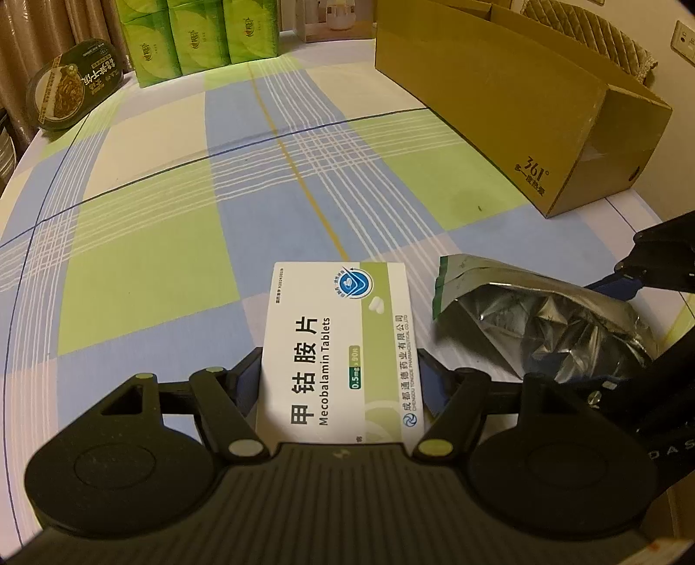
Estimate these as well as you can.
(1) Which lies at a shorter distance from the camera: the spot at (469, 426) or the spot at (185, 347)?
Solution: The spot at (469, 426)
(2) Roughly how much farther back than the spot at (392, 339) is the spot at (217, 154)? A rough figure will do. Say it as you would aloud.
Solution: Thirteen centimetres
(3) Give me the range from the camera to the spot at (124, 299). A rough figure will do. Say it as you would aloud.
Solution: Nineteen centimetres
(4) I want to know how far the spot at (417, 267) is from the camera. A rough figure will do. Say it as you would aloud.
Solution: Twenty centimetres
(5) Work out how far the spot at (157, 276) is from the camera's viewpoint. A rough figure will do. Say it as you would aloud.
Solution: Twenty centimetres
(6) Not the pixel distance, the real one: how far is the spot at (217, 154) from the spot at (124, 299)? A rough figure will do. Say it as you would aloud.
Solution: Sixteen centimetres
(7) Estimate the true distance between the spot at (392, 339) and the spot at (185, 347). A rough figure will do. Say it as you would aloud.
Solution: Twelve centimetres
